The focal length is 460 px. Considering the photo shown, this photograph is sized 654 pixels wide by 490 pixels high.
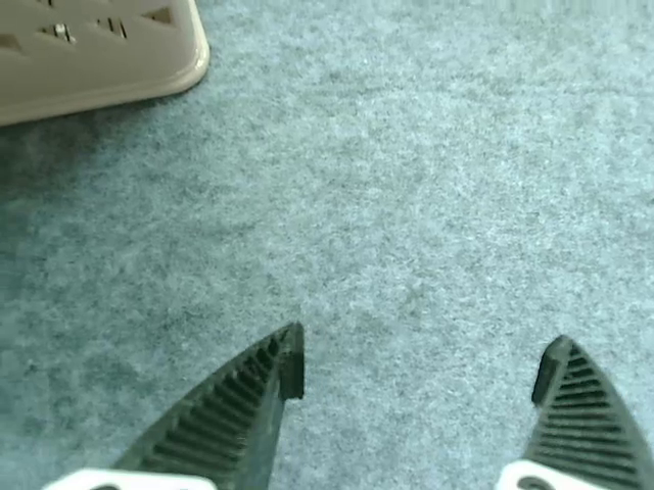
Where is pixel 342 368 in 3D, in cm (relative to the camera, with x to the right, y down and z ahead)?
(0.1, 4.2, 15.9)

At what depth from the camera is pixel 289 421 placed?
152 millimetres

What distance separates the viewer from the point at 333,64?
7.70 inches

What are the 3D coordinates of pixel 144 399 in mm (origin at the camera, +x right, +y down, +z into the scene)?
(-64, 50, 150)

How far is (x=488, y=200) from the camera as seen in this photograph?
0.183 metres

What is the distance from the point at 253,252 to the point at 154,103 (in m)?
0.073

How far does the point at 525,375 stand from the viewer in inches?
6.60

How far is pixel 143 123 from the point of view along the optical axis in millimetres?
178

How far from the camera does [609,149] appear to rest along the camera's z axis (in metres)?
0.198

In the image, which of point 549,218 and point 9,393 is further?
point 549,218

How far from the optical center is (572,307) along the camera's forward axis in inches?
6.95

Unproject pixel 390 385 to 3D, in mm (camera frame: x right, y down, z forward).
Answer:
(17, 49, 160)

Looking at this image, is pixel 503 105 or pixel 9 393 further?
pixel 503 105

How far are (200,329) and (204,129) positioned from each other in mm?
78

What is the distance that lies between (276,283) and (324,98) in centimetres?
8.0

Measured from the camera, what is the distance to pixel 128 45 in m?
0.164

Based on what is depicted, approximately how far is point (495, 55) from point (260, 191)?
12.1cm

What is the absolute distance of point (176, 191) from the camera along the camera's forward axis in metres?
0.171

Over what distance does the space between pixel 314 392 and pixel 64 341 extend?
83 mm

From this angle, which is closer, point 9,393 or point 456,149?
point 9,393

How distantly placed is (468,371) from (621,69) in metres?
0.158
